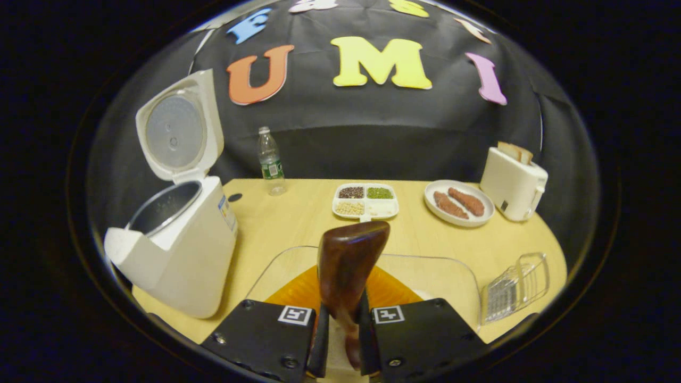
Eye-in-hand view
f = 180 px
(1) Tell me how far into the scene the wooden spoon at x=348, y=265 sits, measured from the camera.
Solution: 6.6 cm
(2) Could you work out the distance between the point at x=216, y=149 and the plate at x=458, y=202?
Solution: 57.7 cm
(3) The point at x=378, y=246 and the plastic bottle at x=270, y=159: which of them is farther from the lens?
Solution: the plastic bottle at x=270, y=159
